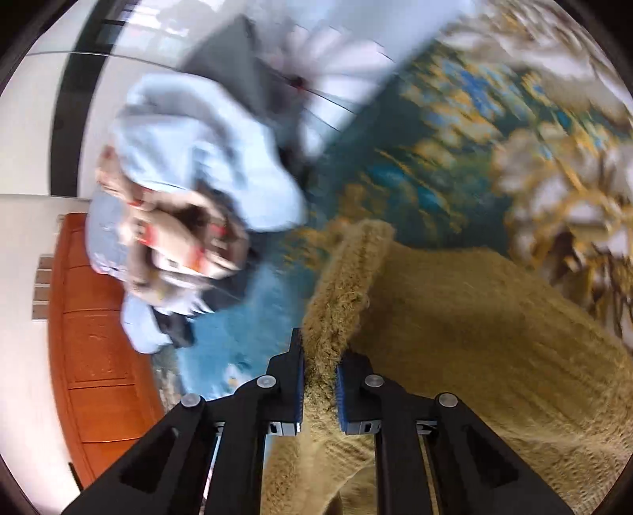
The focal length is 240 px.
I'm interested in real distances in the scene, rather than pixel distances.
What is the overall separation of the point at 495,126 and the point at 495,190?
0.185 ft

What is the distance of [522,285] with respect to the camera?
0.354ft

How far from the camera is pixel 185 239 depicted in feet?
0.712

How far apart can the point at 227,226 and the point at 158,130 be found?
11.8cm

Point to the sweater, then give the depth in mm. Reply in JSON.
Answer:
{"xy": [475, 337], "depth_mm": 132}

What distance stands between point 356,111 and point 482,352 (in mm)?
246

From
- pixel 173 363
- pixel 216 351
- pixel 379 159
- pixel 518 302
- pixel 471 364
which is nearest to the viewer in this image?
pixel 518 302

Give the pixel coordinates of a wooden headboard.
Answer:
[91,345]

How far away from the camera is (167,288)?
1.049ft

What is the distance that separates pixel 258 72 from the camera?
13.7 cm

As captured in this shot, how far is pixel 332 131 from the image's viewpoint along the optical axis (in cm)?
22.4

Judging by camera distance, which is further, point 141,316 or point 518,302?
point 141,316

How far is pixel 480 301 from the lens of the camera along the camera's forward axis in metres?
0.127

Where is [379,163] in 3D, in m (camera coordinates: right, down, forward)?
(0.058, -0.097, 0.198)

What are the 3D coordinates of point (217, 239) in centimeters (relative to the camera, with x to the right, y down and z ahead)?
(-9.5, -3.0, 22.0)

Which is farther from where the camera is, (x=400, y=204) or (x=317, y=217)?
(x=317, y=217)

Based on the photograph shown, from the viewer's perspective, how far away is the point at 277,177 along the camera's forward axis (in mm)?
201

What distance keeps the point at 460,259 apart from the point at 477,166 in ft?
0.245

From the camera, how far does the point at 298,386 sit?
7.8 centimetres

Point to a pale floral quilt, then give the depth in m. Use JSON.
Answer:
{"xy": [356, 63], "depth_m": 0.164}
